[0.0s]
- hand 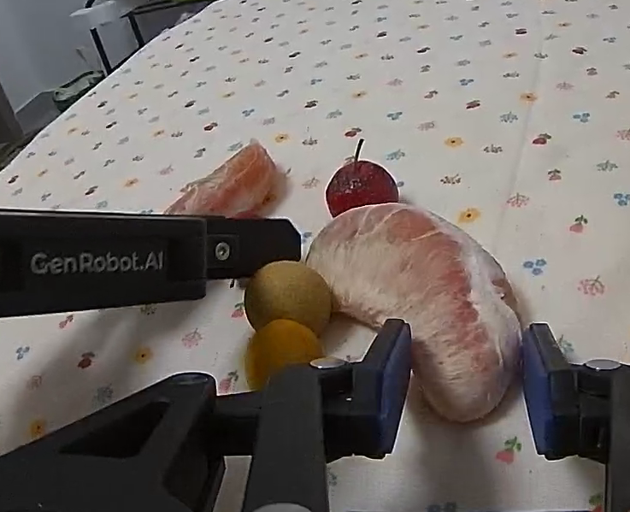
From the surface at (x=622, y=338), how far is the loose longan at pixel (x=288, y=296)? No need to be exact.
10 centimeters or so.
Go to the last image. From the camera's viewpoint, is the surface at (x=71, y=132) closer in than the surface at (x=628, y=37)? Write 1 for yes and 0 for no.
0
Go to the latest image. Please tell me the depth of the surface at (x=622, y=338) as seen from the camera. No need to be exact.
That's 16 centimeters.
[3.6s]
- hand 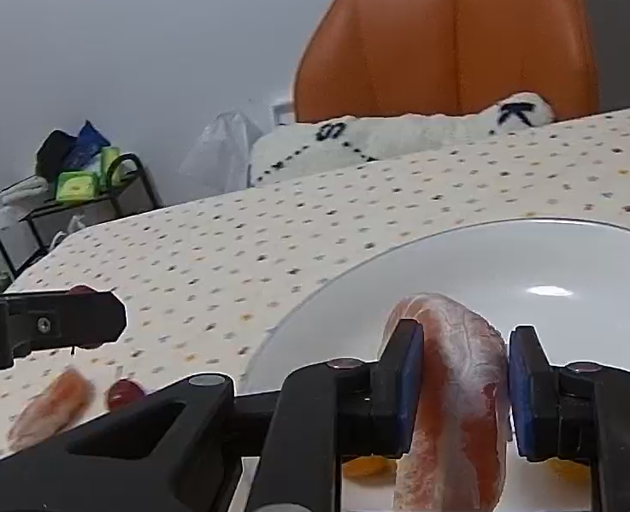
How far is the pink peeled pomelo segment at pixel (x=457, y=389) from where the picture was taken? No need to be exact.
Around 13 centimeters.
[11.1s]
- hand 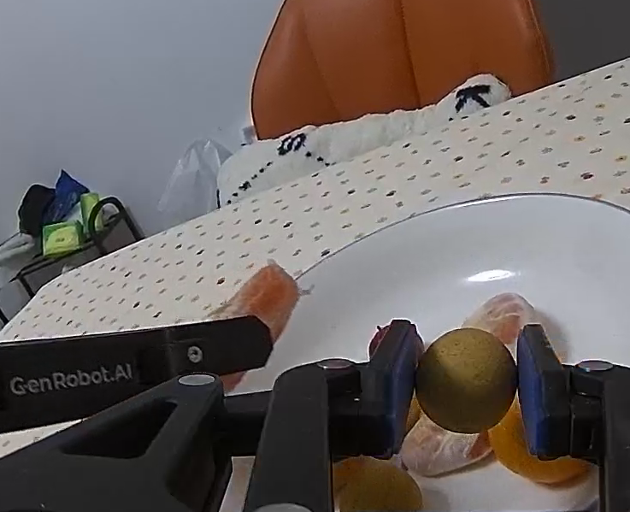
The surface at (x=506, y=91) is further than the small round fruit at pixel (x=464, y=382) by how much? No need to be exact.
54 centimeters more distance.
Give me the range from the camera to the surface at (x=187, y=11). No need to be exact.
Maybe 173 centimeters.
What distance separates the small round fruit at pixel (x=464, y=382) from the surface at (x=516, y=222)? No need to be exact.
Somewhere around 18 centimeters.
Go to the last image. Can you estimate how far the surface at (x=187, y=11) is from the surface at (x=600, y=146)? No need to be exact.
About 159 centimeters.
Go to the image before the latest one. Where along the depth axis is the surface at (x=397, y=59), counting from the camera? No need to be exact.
About 89 centimeters from the camera.
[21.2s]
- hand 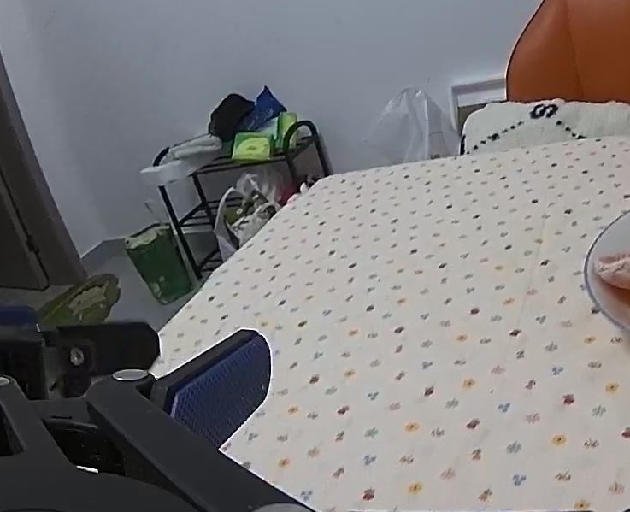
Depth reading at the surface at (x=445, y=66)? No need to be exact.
Looks like 192 centimeters.
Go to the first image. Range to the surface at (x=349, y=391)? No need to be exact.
Depth: 11 centimeters.
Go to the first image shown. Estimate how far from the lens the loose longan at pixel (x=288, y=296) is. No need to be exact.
It's 19 centimeters away.
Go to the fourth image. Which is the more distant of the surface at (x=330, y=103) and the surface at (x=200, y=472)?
It's the surface at (x=330, y=103).
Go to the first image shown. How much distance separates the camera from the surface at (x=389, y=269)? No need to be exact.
Maybe 17 centimeters.
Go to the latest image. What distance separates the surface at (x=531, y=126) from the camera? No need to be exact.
Close to 93 centimeters.
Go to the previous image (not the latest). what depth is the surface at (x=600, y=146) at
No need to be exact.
It's about 37 centimeters away.
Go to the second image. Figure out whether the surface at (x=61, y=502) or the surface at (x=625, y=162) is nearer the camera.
The nearer one is the surface at (x=61, y=502).
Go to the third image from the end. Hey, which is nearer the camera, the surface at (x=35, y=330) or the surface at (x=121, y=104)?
Going with the surface at (x=35, y=330).
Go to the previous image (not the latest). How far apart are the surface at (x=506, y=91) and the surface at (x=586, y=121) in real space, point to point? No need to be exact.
That's roughly 27 centimeters.
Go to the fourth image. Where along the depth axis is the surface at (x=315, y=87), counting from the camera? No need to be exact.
The surface at (x=315, y=87) sits about 215 centimeters away.
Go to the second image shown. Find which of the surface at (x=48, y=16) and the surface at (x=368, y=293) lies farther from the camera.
It's the surface at (x=48, y=16).
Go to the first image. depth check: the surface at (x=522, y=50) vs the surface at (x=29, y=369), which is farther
Looks like the surface at (x=522, y=50).
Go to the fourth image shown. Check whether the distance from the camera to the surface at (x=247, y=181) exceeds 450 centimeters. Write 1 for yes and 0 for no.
0
